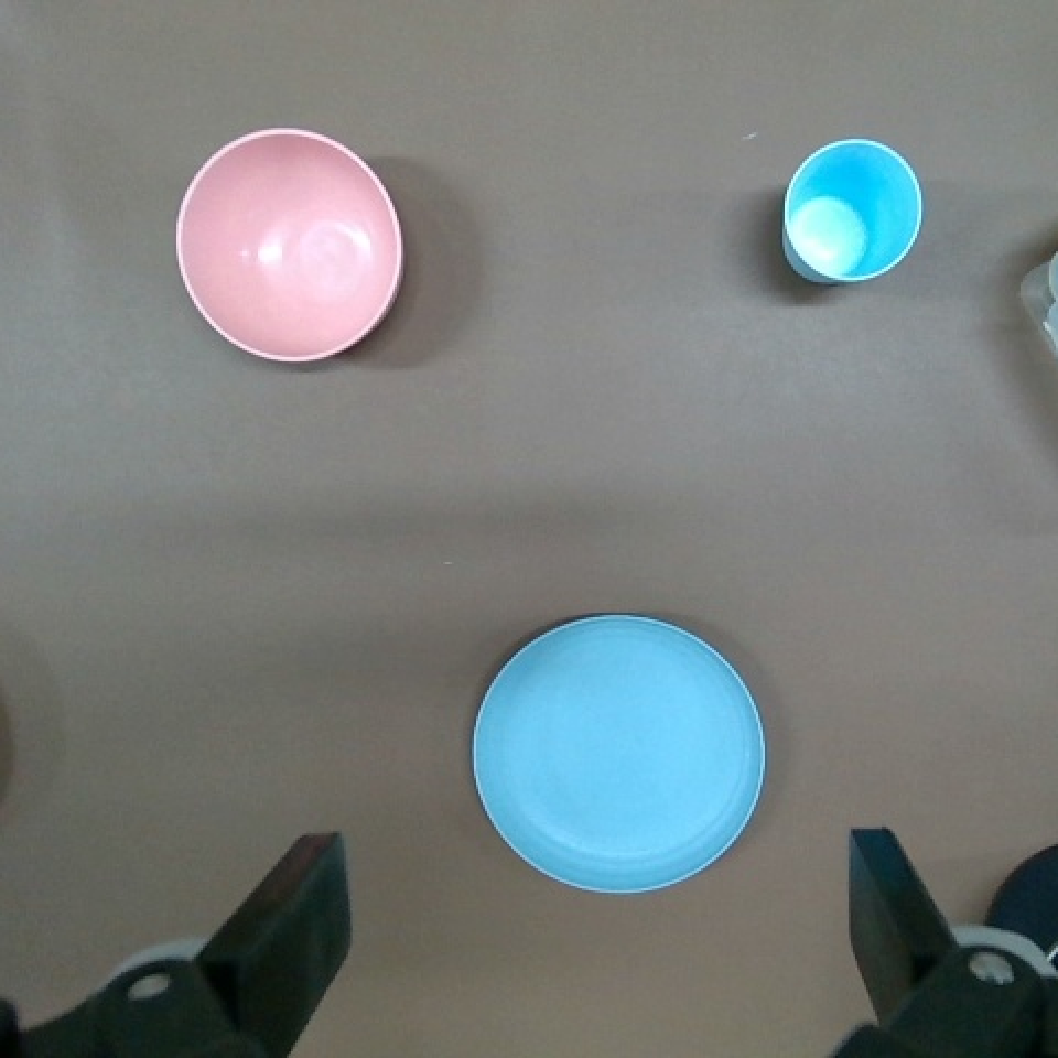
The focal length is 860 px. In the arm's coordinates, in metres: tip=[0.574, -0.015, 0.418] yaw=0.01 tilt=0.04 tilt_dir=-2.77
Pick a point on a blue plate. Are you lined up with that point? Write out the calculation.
Blue plate: pixel (620, 739)
Going straight down, the gripper lands at: (658, 539)
Error right in the picture ≈ -0.027 m
Error up in the picture ≈ -0.142 m
Picture right, in the arm's axes = (cos(yaw), sin(yaw)) = (cos(0.01), sin(0.01)) = (1.000, 0.010)
Picture up, in the arm's axes = (-sin(yaw), cos(yaw)) = (-0.010, 1.000)
Move = error right · picture right + error up · picture up = -0.027 · (1.000, 0.010) + (-0.142) · (-0.010, 1.000) = (-0.026, -0.142) m
Target = tip + move = (0.574, -0.015) + (-0.026, -0.142) = (0.548, -0.157) m
Length of the move = √((-0.026)² + (-0.142)²) = 0.144 m
Lined up (within 0.02 m)? 0.144 ≥ 0.02, so no
